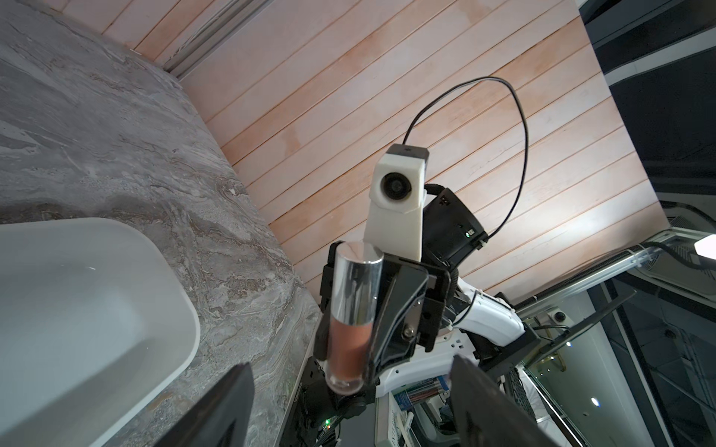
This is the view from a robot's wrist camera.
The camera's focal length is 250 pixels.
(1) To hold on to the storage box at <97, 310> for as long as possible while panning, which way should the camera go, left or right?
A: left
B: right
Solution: A
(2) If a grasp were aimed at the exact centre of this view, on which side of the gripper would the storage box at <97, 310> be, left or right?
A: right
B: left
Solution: B
